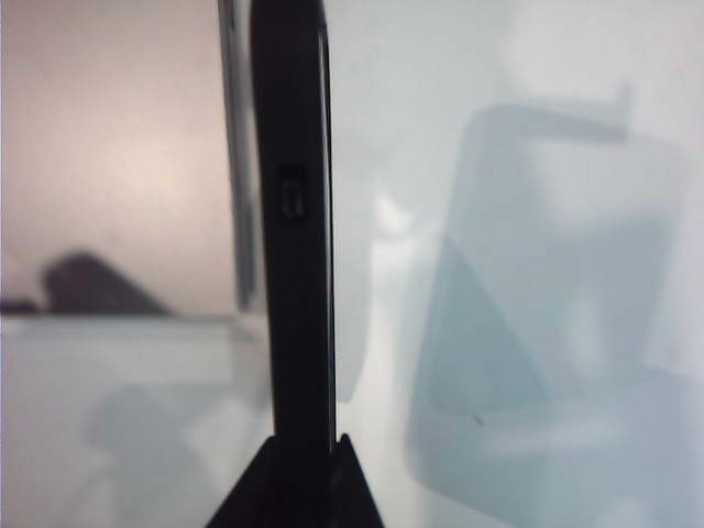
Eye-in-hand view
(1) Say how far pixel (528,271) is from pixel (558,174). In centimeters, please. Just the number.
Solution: 4.0
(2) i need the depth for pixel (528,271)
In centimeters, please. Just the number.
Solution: 20.6
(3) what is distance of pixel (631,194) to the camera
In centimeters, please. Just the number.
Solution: 19.6
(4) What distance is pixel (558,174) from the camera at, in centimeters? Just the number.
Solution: 20.0
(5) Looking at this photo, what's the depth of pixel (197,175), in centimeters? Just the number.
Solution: 20.9
